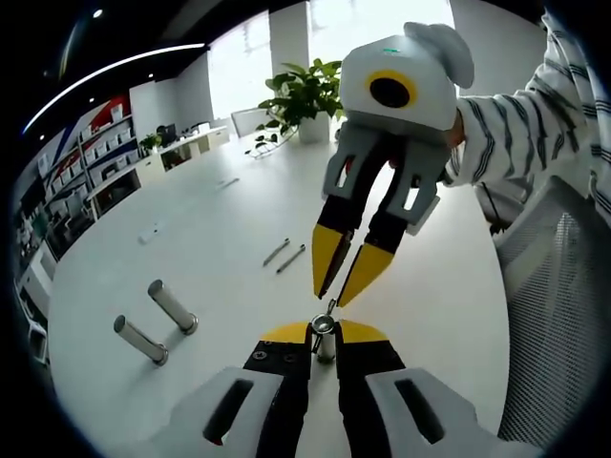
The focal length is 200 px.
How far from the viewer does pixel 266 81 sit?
2.066ft

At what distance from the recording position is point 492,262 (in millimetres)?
206

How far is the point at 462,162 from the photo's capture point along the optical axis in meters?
0.16

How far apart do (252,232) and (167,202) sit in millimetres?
347

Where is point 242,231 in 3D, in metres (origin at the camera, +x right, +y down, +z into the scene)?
(-0.119, -0.003, 0.299)

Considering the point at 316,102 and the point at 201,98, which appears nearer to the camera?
the point at 316,102

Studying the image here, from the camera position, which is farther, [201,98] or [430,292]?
[201,98]

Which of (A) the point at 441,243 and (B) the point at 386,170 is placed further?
(B) the point at 386,170

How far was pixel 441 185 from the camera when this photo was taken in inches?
15.73

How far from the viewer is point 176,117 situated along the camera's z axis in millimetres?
3565

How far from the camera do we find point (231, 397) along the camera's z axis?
0.145ft

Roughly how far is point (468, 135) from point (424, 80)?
0.11 metres

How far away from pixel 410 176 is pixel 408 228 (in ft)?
0.12

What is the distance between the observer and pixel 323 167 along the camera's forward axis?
1.649ft

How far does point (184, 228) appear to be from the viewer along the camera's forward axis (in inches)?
12.58

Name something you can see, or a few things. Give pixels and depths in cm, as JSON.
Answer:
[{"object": "clamped steel pin", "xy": [326, 324], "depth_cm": 11.5}]

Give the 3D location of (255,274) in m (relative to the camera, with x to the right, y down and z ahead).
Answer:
(-0.077, 0.048, 0.229)

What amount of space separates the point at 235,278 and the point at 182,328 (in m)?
0.09
